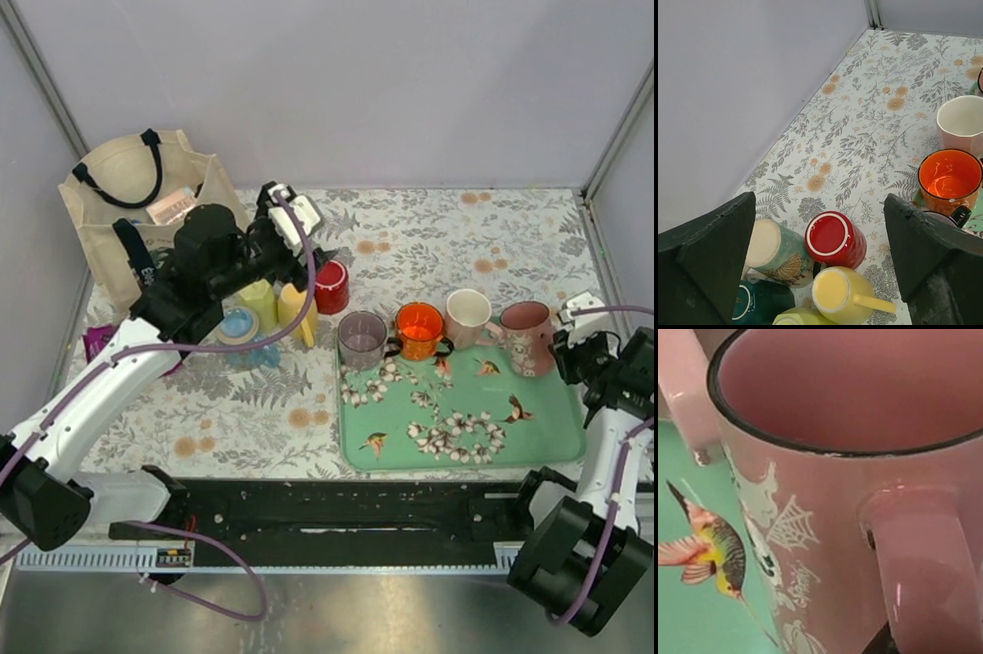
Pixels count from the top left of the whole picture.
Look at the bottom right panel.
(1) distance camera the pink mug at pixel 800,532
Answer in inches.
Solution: 5.9 in
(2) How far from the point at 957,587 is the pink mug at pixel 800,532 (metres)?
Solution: 0.048 m
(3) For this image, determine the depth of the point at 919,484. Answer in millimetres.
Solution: 131 mm
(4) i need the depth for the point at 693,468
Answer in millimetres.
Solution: 274 mm
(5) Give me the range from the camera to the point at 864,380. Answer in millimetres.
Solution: 197 mm
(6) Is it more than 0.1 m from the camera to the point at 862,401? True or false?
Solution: true
